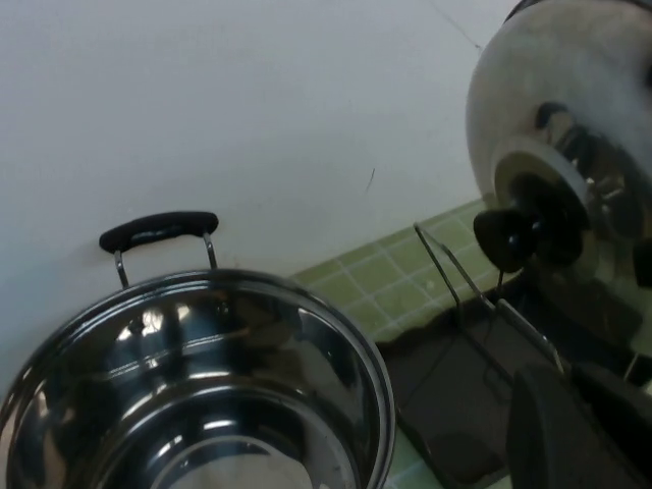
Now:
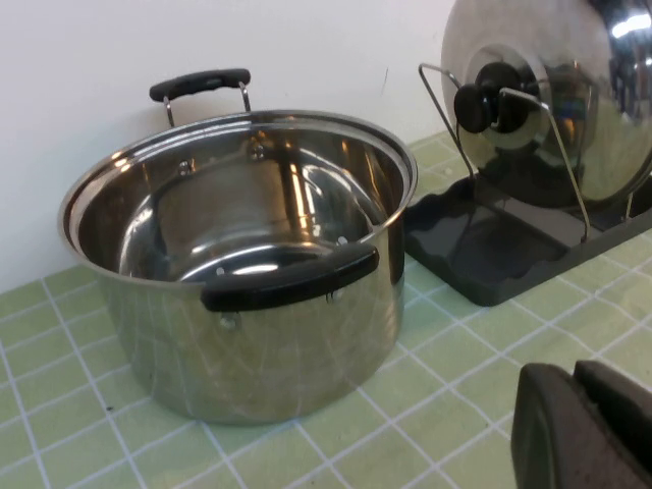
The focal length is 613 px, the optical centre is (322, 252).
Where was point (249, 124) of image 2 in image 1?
[212, 283]
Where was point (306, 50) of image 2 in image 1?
[282, 173]
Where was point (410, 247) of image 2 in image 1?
hidden
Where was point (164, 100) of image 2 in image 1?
[115, 254]
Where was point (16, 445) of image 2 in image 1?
out of view
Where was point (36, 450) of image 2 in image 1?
out of view
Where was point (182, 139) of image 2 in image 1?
[135, 301]
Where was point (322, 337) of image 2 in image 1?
out of view
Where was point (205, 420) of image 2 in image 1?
out of view
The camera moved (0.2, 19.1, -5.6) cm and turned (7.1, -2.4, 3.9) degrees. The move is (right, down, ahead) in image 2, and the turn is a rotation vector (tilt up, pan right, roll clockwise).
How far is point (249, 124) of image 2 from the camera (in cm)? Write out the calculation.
In image 1: (212, 283)
Lens distortion: small
Corrected for the turn = (212, 283) rotated by (-7.1, 2.4, -3.9) degrees = (242, 366)
Parallax in y = 366 - 124 = 242 px
Pixels from centre = 366 - 252 = 114 px
Depth = (focal length × move down - pixels from centre × move ahead) / parallax = (613 × 19.1 - 114 × (-5.6)) / 242 = (11708.3 - (-638.4)) / 242 = 12346.7 / 242 = 51.0 cm
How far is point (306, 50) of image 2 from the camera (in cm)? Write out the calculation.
In image 1: (282, 173)
Lens distortion: small
Corrected for the turn = (282, 173) rotated by (-7.1, 2.4, -3.9) degrees = (305, 251)
Parallax in y = 251 - 50 = 201 px
Pixels from centre = 251 - 252 = -1 px
Depth = (focal length × move down - pixels from centre × move ahead) / parallax = (613 × 19.1 - (-1) × (-5.6)) / 201 = (11708.3 - 5.6) / 201 = 11702.7 / 201 = 58.2 cm
